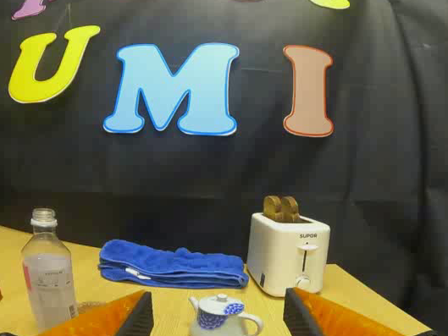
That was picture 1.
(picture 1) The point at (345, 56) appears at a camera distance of 73.9 cm.
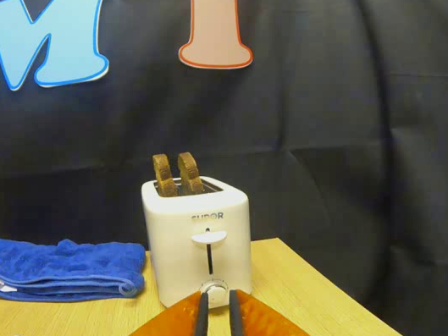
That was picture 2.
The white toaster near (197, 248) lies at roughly 27.9 cm from the camera.
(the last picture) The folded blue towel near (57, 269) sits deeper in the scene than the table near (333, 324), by 9.0 cm.
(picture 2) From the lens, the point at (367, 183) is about 46.8 cm away.
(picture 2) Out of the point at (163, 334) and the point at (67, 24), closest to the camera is the point at (163, 334).
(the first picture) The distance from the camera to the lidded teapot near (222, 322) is 27.8 cm.
